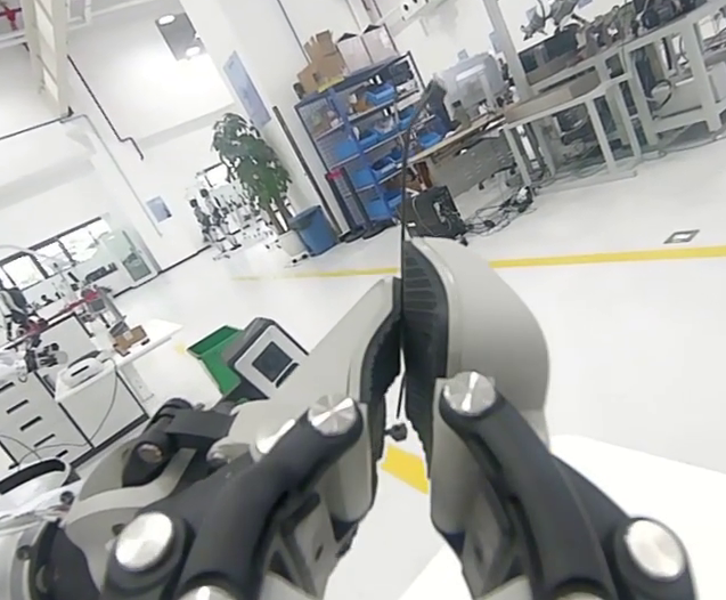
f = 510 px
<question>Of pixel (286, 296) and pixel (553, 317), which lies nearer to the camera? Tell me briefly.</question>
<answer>Pixel (553, 317) is closest.</answer>
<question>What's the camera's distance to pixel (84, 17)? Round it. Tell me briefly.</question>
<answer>About 6.9 m.</answer>
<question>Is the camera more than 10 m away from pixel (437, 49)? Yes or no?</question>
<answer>No</answer>
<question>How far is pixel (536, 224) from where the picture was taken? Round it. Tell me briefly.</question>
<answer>Somewhere near 3.4 m.</answer>
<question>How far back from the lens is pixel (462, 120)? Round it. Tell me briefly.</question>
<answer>Around 4.0 m.</answer>
